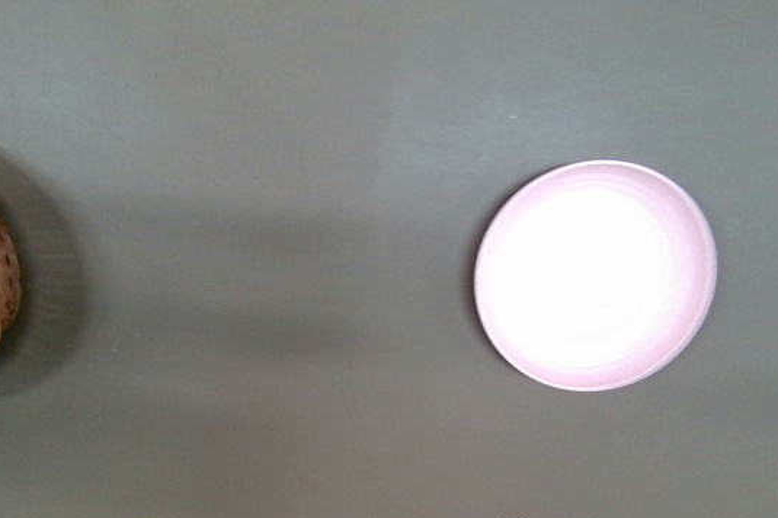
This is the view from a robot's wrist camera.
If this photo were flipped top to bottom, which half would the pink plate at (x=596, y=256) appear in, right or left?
Right.
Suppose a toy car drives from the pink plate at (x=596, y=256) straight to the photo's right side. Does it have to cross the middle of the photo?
No.
